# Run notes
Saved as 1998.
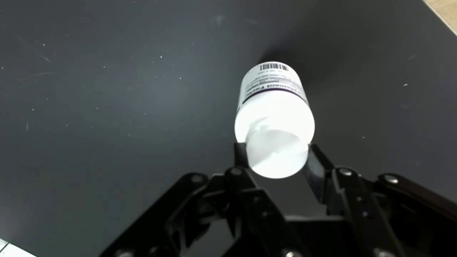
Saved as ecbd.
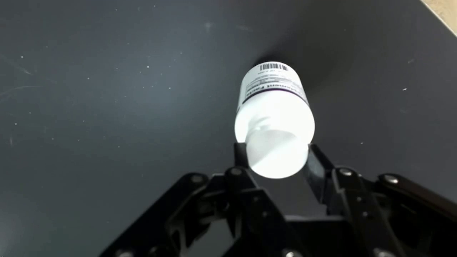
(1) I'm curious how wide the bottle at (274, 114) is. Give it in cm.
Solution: ~5.2 centimeters
